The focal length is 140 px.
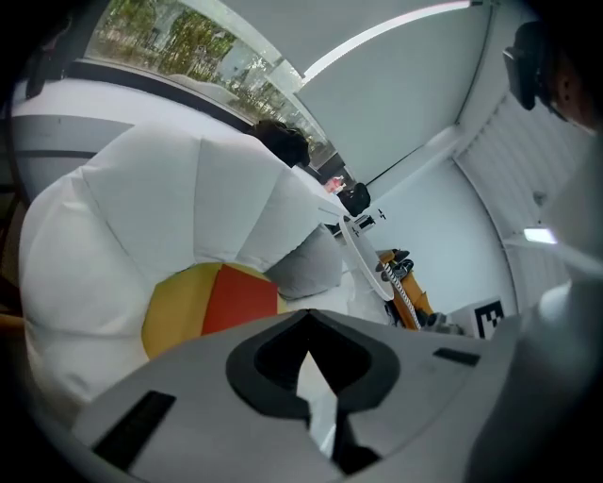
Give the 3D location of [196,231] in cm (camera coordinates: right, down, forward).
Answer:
(-26.9, -2.1, 30.5)

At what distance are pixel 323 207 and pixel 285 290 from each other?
86.4cm

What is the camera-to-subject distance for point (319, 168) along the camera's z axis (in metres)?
1.23

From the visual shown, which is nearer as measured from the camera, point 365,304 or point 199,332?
point 199,332

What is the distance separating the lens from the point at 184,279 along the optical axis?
268 mm

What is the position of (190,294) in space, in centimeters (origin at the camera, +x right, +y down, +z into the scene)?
(-25.8, 12.5, 26.1)

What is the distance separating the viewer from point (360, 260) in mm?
598

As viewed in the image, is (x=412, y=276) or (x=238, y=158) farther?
(x=412, y=276)

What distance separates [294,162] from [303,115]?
333 millimetres

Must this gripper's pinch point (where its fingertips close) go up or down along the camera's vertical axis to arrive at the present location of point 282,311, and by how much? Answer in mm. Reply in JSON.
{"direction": "down", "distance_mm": 182}

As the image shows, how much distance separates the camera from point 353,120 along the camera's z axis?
0.69m

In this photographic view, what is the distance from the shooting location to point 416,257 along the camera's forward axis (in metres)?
2.29

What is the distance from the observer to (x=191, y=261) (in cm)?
30.6

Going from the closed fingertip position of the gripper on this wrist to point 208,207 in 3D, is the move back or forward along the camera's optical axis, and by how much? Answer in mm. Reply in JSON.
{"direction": "forward", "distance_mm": 194}

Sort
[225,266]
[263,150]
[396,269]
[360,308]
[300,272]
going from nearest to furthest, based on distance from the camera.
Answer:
[225,266] → [263,150] → [300,272] → [360,308] → [396,269]

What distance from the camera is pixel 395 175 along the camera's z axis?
1651mm

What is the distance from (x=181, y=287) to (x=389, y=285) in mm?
1073

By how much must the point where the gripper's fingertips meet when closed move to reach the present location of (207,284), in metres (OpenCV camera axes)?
(-0.249, 0.058, 0.197)

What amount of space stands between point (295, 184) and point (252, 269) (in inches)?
12.55

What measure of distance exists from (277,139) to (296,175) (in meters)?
0.23

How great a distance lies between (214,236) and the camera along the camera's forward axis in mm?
342

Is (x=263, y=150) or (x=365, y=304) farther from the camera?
(x=365, y=304)

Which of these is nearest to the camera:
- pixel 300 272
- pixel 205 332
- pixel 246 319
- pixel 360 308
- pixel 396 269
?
pixel 205 332

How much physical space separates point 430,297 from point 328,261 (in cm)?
310.5

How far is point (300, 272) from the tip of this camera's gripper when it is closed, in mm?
375

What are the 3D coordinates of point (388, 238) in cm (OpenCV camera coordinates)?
(165.5, -3.6, 253.8)

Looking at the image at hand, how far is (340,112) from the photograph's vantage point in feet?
2.01
